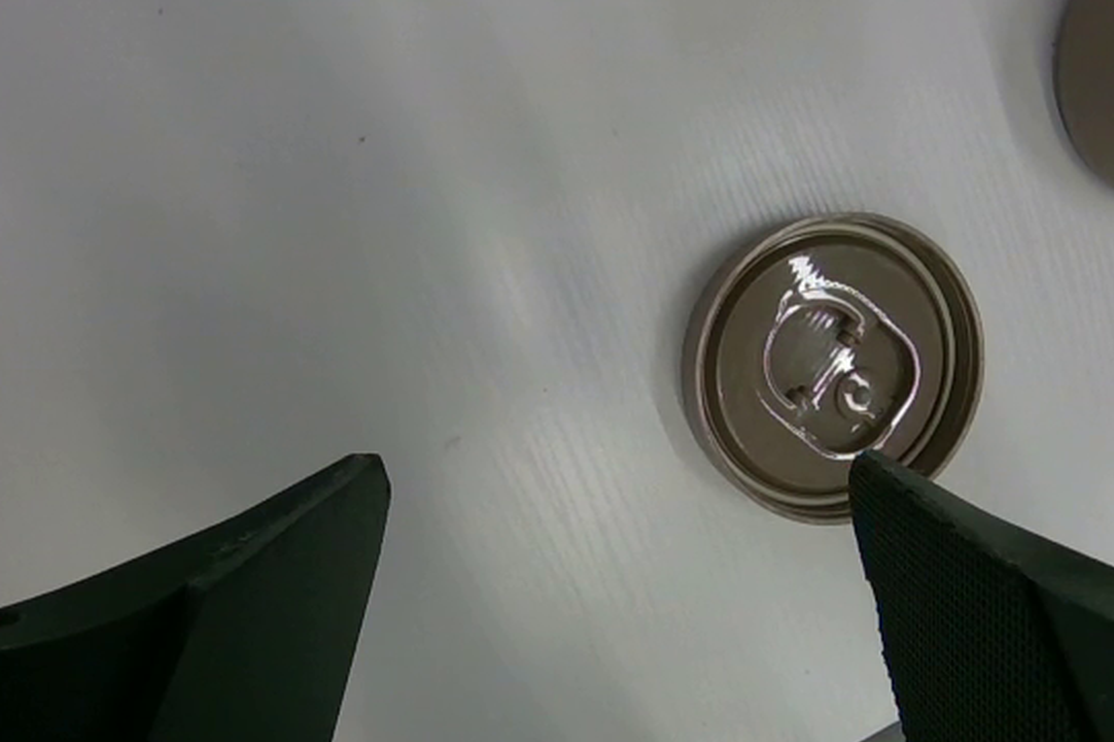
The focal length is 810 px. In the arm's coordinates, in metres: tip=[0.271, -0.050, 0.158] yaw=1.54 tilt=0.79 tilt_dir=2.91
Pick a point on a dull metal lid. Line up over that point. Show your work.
Dull metal lid: at (832, 365)
Where the gripper would land: (537, 387)
Error right in the image ≈ 0.112 m
Error up in the image ≈ 0.005 m
Image right, in the arm's axes = (cos(yaw), sin(yaw)) = (cos(1.54), sin(1.54)) = (0.031, 1.000)
Image up, in the arm's axes = (-sin(yaw), cos(yaw)) = (-1.000, 0.031)
Move = error right × image right + error up × image up = 0.112 × (0.031, 1.000) + 0.005 × (-1.000, 0.031) = (-0.002, 0.112) m
New position = tip + move = (0.271, -0.050) + (-0.002, 0.112) = (0.269, 0.062) m
Length of the move = √((-0.002)² + 0.112²) = 0.112 m
Already lined up (within 0.02 m)? 0.112 ≥ 0.02, so no
